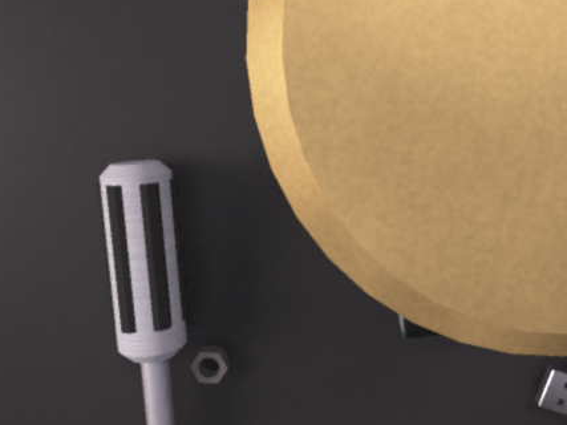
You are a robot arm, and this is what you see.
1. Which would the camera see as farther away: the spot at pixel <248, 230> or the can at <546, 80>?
Comparing the spot at pixel <248, 230> with the can at <546, 80>, the object at greater depth is the spot at pixel <248, 230>.
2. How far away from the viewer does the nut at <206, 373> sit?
The distance between the camera and the nut at <206, 373> comes out to 19.7 centimeters.
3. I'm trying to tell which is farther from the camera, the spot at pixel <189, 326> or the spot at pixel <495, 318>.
Of the spot at pixel <189, 326> and the spot at pixel <495, 318>, the one with the larger depth is the spot at pixel <189, 326>.
